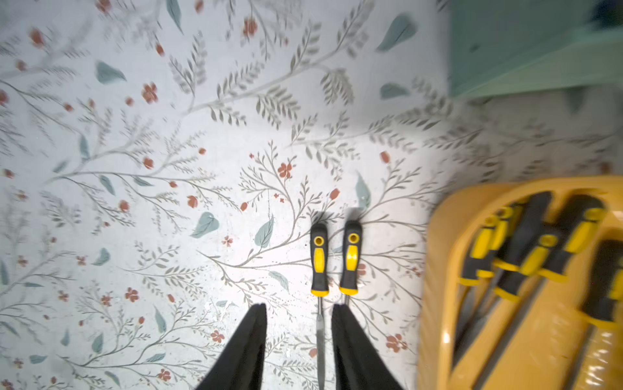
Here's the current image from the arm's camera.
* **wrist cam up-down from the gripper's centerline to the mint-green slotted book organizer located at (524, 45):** up 10 cm
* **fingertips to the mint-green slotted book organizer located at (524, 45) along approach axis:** 7 cm
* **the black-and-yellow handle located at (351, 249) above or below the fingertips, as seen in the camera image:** above
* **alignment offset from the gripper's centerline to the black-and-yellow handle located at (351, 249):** right 4 cm and down 4 cm
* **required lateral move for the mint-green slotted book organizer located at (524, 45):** right
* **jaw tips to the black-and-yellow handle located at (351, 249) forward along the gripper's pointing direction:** 8 cm
